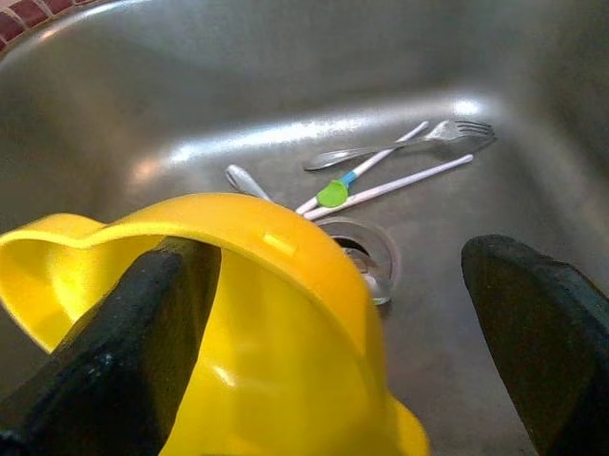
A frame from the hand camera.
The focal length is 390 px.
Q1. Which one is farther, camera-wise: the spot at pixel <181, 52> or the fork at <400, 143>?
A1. the fork at <400, 143>

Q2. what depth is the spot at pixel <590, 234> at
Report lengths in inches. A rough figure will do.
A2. 11 in

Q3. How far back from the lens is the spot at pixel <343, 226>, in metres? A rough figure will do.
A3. 0.31 m

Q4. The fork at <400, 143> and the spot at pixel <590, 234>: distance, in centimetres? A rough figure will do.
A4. 16 cm

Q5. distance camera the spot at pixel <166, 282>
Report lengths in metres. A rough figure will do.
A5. 0.07 m

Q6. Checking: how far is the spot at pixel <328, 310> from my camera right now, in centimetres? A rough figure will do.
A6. 8 cm

